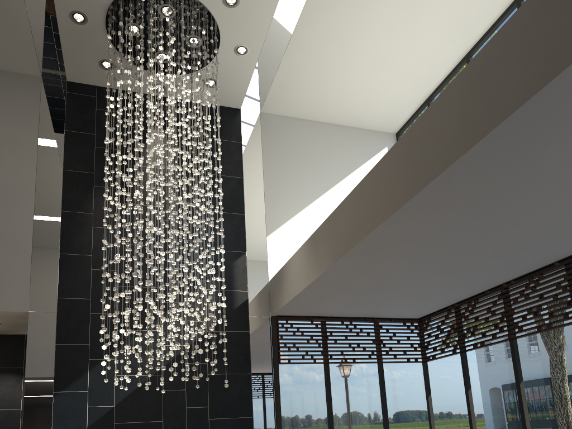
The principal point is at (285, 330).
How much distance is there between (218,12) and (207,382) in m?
4.30

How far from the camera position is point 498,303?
5.59 m

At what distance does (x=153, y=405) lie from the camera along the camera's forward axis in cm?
580

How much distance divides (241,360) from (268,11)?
13.5 feet

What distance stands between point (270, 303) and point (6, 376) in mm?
3716

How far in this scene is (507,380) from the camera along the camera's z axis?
5554 millimetres

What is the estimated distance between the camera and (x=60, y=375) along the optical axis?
18.2 ft

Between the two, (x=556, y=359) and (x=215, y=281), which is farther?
(x=215, y=281)

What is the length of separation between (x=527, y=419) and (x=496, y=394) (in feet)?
1.70

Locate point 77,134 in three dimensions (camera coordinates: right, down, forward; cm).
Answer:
(-269, -252, 622)

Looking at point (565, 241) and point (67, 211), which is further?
point (67, 211)

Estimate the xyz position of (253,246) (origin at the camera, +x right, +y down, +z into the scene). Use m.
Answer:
(-0.44, -1.16, 6.66)

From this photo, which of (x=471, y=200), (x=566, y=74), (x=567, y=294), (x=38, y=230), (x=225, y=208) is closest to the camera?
(x=566, y=74)

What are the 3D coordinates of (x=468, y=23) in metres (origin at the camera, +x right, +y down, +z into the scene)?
(2.19, -3.68, 5.77)

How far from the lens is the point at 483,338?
5934 millimetres

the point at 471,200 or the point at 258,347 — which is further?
the point at 258,347

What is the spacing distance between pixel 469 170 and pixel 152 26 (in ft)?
14.7

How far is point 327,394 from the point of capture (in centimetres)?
648

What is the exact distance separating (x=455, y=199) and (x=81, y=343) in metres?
4.43

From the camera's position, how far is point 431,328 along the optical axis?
6813 mm

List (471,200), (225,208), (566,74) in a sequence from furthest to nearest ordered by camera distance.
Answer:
(225,208), (471,200), (566,74)

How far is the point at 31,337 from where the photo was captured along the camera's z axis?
5.54 meters

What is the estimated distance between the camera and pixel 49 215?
589cm
